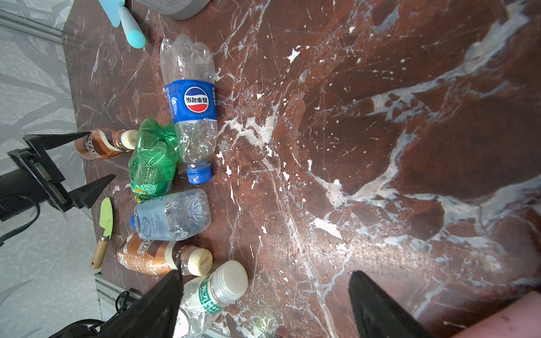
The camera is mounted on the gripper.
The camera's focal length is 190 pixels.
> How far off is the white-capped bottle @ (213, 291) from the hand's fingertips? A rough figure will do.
About 16 cm.
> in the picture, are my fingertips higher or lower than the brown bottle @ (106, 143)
Lower.
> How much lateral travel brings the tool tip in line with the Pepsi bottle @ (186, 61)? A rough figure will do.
8 cm to the left.
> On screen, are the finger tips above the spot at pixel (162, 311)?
Yes.
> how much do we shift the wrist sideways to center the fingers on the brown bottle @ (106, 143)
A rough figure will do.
29 cm to the left.
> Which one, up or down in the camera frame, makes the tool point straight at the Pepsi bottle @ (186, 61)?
Up.
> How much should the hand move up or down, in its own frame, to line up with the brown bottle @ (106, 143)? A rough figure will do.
3 cm down.
